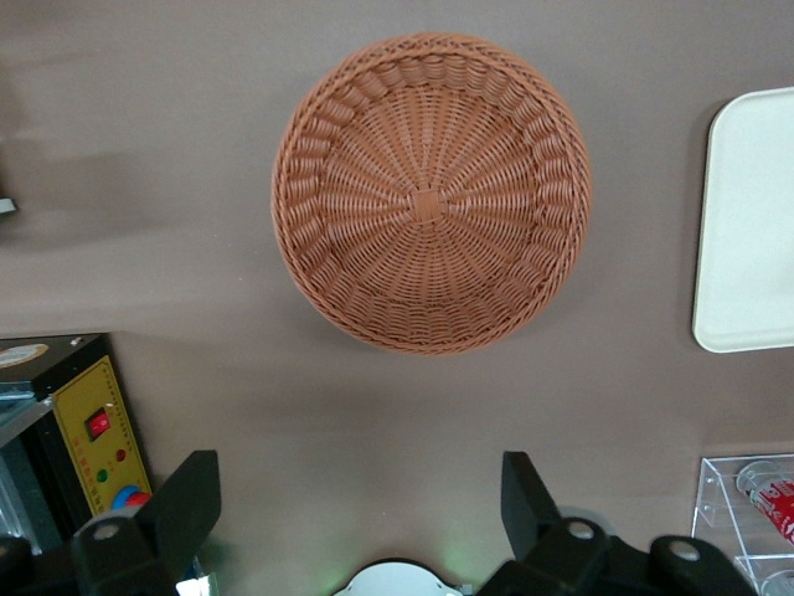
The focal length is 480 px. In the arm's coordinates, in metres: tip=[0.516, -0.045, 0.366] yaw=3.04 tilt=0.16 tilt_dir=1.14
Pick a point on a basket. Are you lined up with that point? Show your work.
Basket: pixel (431, 173)
Spot straight below the gripper: (403, 249)
Error right in the picture ≈ 0.027 m
Error up in the picture ≈ 0.077 m
Picture right, in the arm's axes = (cos(yaw), sin(yaw)) = (cos(3.04), sin(3.04)) = (-0.995, 0.101)
Picture up, in the arm's axes = (-sin(yaw), cos(yaw)) = (-0.101, -0.995)
Move = error right × picture right + error up × picture up = 0.027 × (-0.995, 0.101) + 0.077 × (-0.101, -0.995) = (-0.035, -0.074) m
New position = tip + move = (0.516, -0.045) + (-0.035, -0.074) = (0.481, -0.119) m
Distance to move = √((-0.035)² + (-0.074)²) = 0.082 m
Lined up (within 0.02 m)? 0.082 ≥ 0.02, so no
